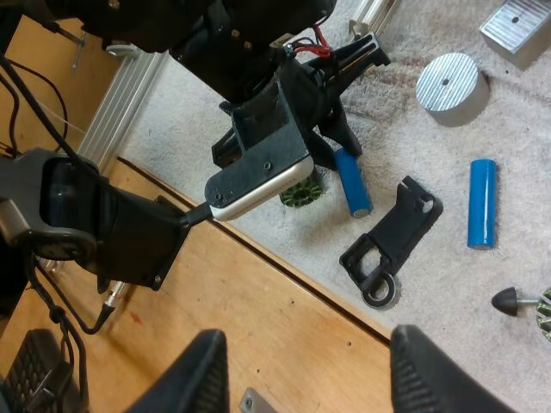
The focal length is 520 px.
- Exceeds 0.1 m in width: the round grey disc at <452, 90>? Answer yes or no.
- no
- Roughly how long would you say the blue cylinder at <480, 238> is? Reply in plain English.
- around 0.066 m
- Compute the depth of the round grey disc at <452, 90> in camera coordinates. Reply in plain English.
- Roughly 0.403 m.
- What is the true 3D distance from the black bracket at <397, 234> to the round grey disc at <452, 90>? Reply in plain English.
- That's roughly 0.118 m.
